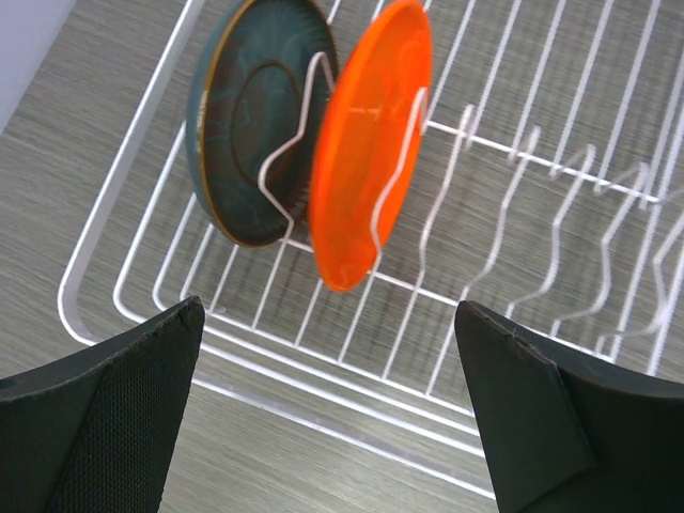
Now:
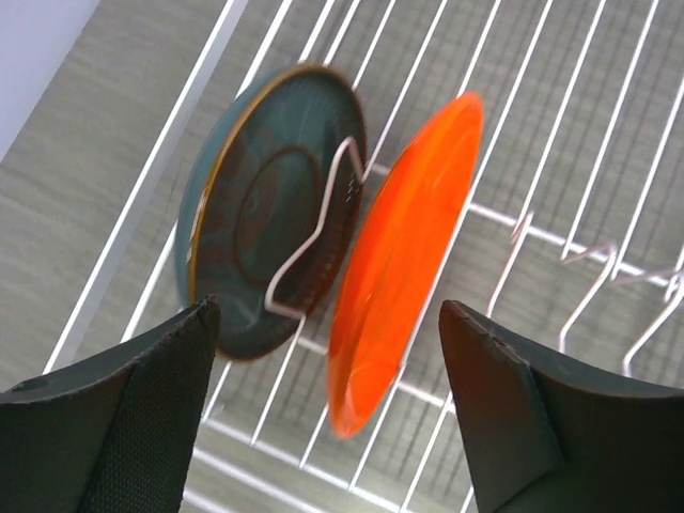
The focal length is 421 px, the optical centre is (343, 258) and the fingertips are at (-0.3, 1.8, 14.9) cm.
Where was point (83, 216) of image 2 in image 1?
[93, 153]
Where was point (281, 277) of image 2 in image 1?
[271, 175]
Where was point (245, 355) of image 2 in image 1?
[251, 242]
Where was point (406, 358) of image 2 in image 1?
[382, 250]
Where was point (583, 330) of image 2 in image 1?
[532, 229]
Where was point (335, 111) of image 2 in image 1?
[306, 29]
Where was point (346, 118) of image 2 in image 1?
[316, 36]
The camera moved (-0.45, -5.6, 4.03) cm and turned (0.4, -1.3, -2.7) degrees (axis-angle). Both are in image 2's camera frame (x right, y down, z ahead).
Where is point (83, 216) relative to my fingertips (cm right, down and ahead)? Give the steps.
Same point in image 1: (93, 153)
Lens distortion: small
With the camera's turn undone = (93, 153) rotated by (-0.4, 1.3, 2.7) degrees = (111, 146)
Shift in y = 146 - 216 = -70 px
Pixels from centre = 146 - 258 = -112 px
Depth = (focal length × move down - pixels from centre × move ahead) / shift = (421 × (-5.6) - (-112) × 4.03) / (-70) = (-2357.6 - (-451.36)) / (-70) = -1906.24 / (-70) = 27.2 cm
Right of the camera ≈ -16.9 cm
Down from the camera ≈ -2.8 cm
From the fingertips = (right, down, depth) - fingertips = (-16.9, -2.8, 27.2) - (-0.3, 1.8, 14.9) = (-16.6, -4.6, 12.3) cm
Would closing now pinch that exact spot? no
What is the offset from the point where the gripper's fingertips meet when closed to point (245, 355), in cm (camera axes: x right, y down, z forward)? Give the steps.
Same point in image 1: (251, 242)
Lens distortion: small
With the camera's turn undone = (251, 242) rotated by (-0.4, 1.3, 2.7) degrees = (262, 241)
Shift in y = 241 - 355 = -114 px
Pixels from centre = 241 - 258 = -17 px
Depth = (focal length × move down - pixels from centre × move ahead) / shift = (421 × (-5.6) - (-17) × 4.03) / (-114) = (-2357.6 - (-68.51)) / (-114) = -2289.09 / (-114) = 20.1 cm
Right of the camera = (x - centre x) × depth / focal length = (245 - 343) × 20.1 / 421 = -4.7 cm
Down from the camera = (y - centre y) × depth / focal length = (355 - 258) × 20.1 / 421 = 4.6 cm
From the fingertips = (right, down, depth) - fingertips = (-4.7, 4.6, 20.1) - (-0.3, 1.8, 14.9) = (-4.4, 2.8, 5.2) cm
Would closing now pinch that exact spot? no
